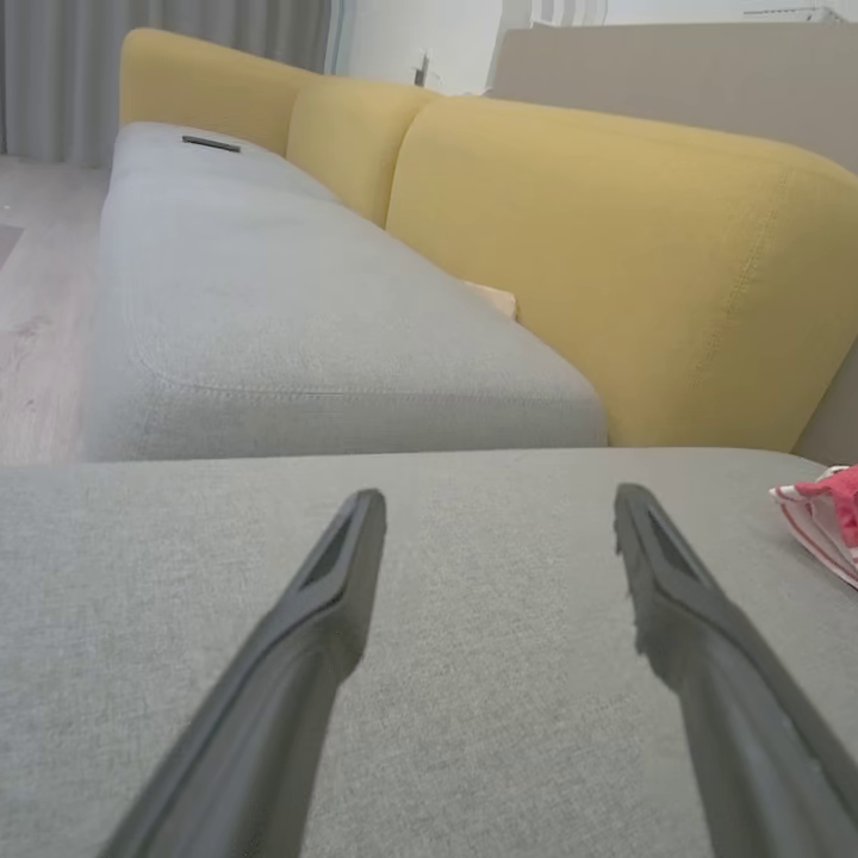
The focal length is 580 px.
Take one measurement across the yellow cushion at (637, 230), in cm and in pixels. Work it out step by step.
True size: about 44.1 cm
Edges: (608, 423), (654, 123)
Size in the image = sqrt((654 - 608)^2 + (423 - 123)^2) = 304 px
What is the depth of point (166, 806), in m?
0.054
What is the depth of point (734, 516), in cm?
42.9
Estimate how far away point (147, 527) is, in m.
0.268
